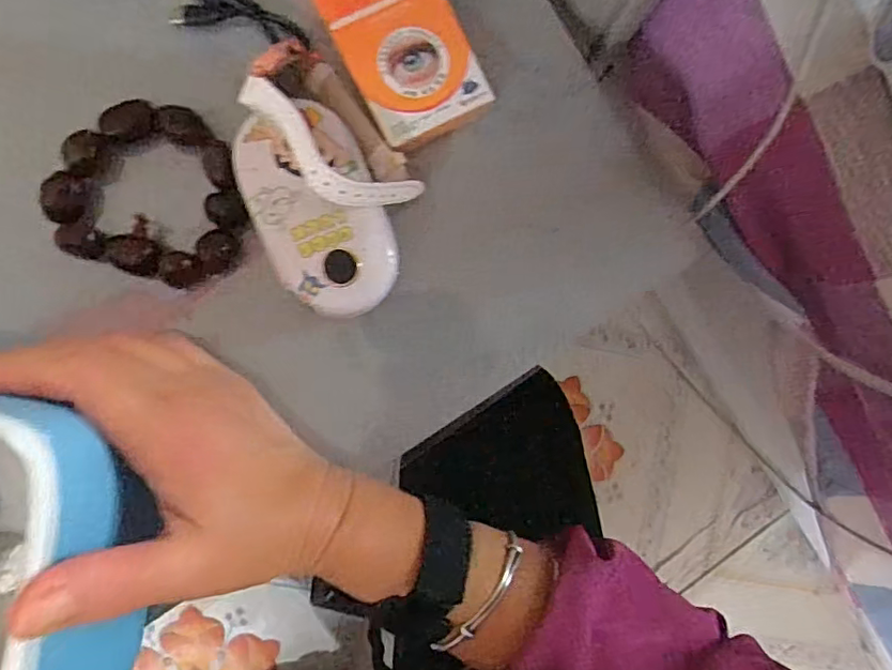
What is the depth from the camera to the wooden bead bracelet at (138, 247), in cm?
27.8
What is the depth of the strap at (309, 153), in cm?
26.1
